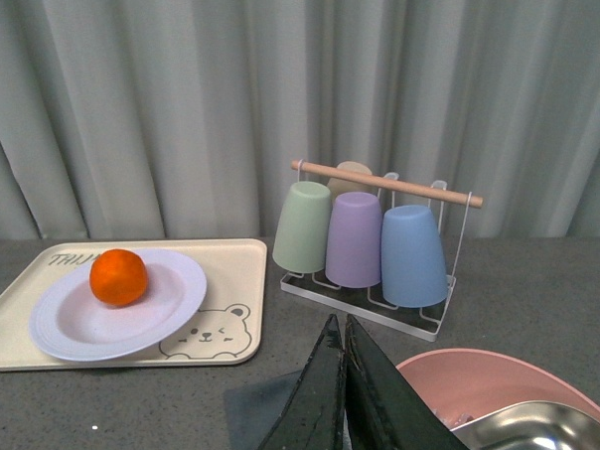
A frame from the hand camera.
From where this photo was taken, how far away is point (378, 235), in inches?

19.3 inches

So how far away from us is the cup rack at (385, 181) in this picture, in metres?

0.521 metres

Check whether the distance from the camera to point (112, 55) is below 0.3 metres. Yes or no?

no

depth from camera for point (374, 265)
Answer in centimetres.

49.8 centimetres

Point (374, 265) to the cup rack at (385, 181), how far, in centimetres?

11.3 centimetres

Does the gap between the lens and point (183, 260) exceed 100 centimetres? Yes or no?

no

